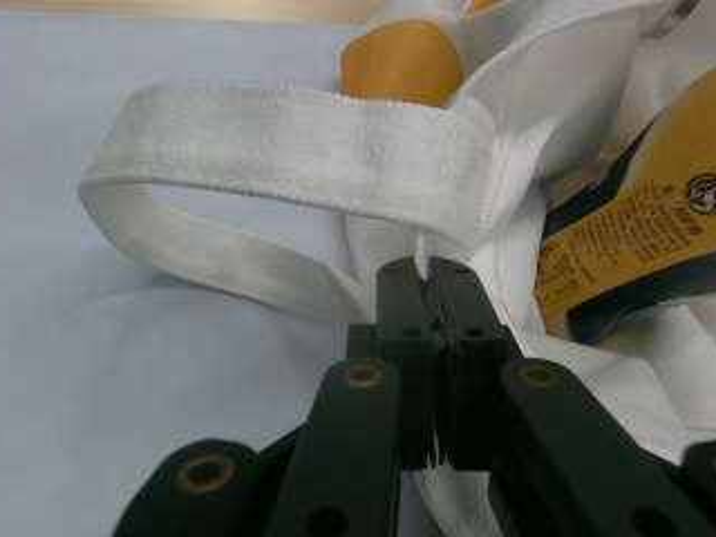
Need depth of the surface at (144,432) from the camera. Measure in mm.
156
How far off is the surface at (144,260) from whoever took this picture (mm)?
165
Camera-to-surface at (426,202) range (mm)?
88
